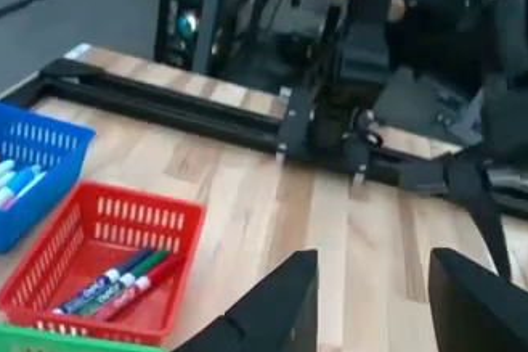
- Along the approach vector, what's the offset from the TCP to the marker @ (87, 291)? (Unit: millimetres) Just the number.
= 255
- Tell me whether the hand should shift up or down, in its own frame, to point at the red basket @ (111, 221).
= down
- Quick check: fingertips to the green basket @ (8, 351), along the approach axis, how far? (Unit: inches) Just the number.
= 6.5
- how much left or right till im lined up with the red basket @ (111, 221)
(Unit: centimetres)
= left by 20.8
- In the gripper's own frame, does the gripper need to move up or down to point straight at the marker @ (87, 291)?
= down
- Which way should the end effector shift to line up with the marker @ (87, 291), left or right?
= left
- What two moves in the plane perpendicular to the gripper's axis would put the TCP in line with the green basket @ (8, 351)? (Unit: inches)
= left by 8.2 / down by 5.8
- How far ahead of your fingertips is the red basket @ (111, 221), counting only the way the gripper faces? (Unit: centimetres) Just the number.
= 32.9
